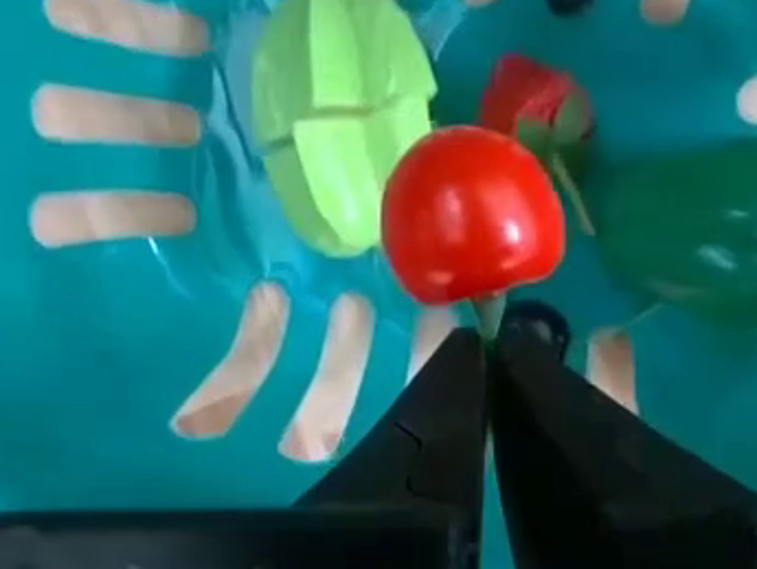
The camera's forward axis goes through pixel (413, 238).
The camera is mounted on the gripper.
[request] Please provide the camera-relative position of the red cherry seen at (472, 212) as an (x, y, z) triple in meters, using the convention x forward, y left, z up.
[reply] [0.098, -0.006, 0.003]
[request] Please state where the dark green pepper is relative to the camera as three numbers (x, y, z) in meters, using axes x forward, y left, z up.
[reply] [0.171, -0.068, 0.000]
